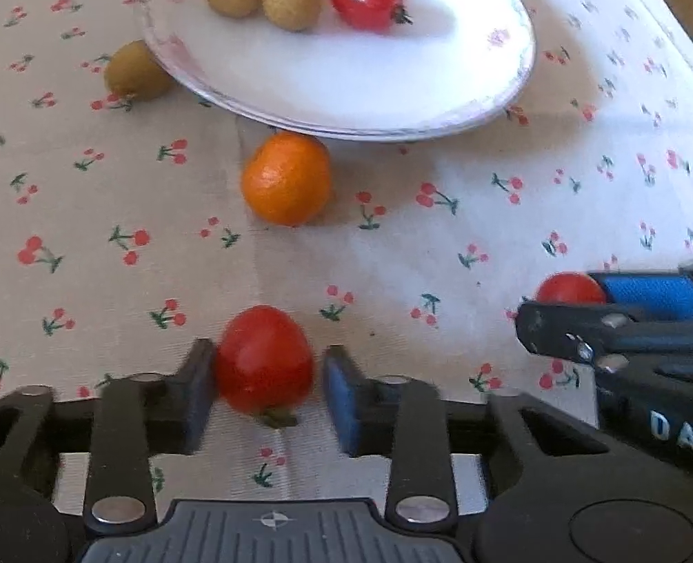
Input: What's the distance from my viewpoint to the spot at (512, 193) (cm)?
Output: The depth is 21.6 centimetres.
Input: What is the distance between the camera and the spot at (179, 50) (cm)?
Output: Close to 18.7 centimetres.
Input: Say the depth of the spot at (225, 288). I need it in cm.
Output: About 17.9 centimetres.
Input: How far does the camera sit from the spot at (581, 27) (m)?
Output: Estimated at 0.273 metres.
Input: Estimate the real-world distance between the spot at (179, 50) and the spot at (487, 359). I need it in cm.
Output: Close to 17.2 centimetres.
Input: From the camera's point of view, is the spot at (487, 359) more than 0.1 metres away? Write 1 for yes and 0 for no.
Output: 1
